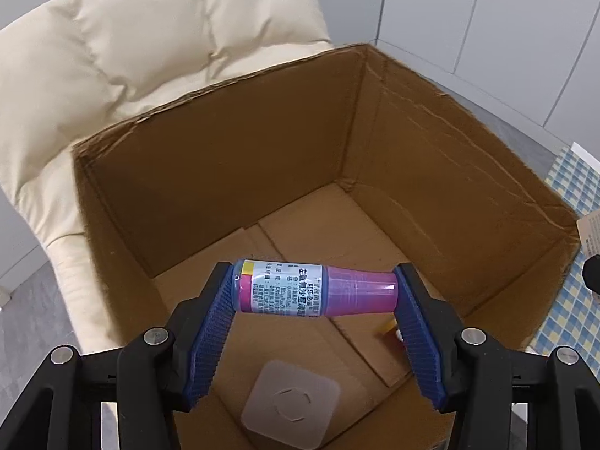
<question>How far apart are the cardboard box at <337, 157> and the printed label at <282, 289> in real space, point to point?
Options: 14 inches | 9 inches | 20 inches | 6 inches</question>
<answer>14 inches</answer>
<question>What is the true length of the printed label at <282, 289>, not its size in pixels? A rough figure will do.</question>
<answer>1 inch</answer>
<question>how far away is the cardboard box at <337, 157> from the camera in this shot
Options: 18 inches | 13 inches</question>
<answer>18 inches</answer>
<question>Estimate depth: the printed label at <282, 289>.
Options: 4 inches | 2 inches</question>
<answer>4 inches</answer>
